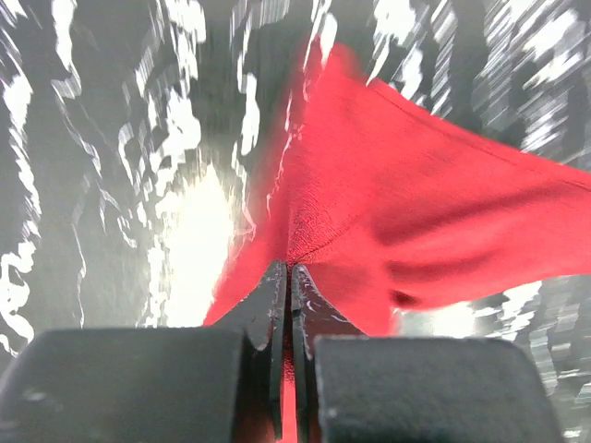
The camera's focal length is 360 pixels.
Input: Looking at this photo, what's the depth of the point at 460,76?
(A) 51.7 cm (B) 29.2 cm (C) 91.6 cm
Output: B
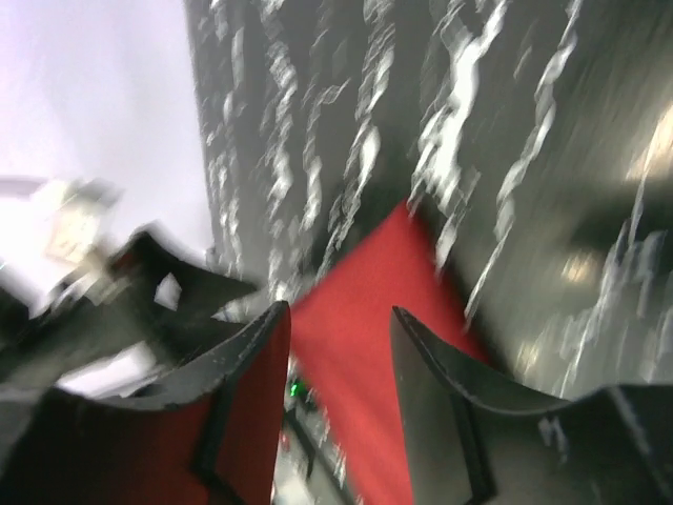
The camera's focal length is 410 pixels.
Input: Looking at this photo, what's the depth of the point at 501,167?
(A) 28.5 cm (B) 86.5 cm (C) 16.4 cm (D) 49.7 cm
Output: C
